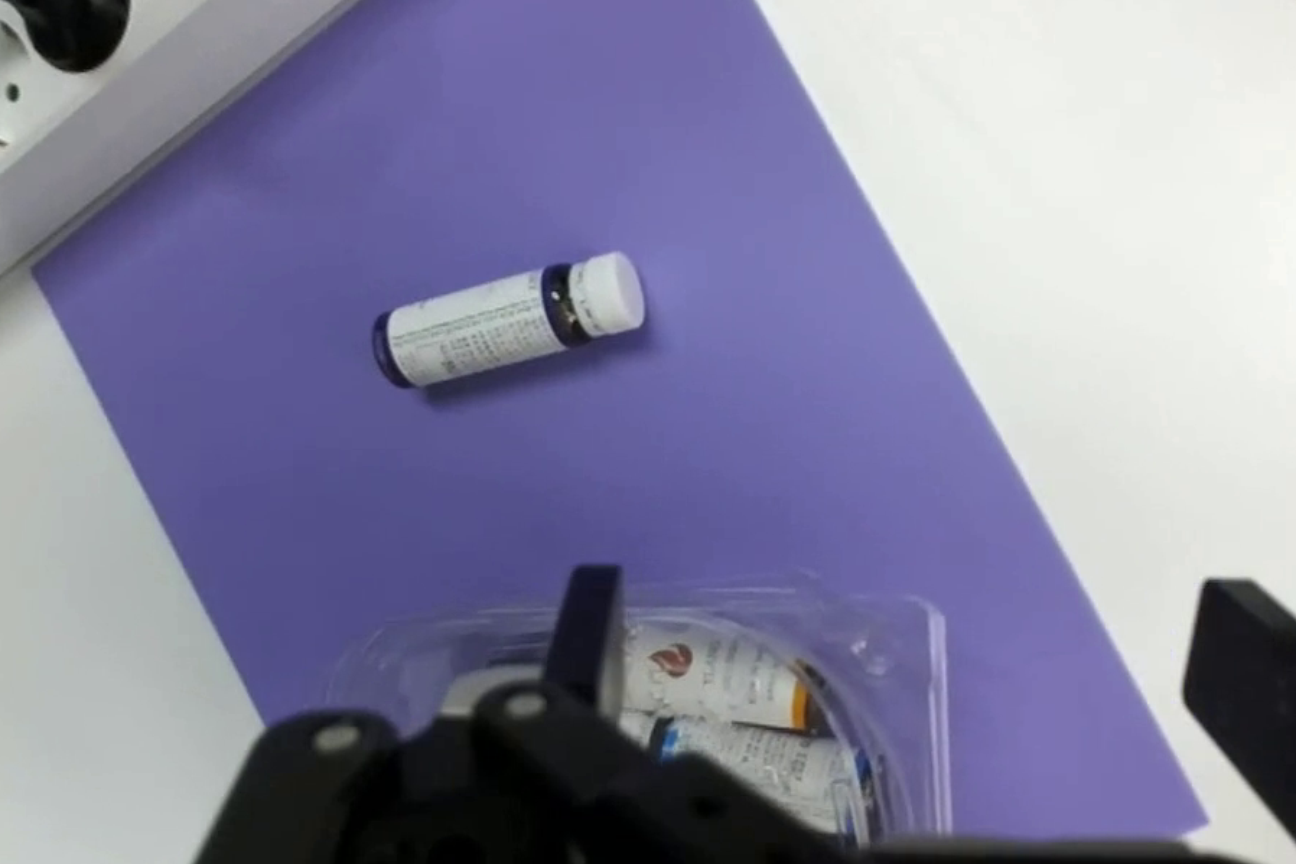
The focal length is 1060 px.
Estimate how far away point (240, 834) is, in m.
0.094
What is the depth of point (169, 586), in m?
0.368
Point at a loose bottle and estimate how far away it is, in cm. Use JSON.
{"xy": [505, 319], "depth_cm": 29.7}
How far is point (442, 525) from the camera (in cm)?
33.6
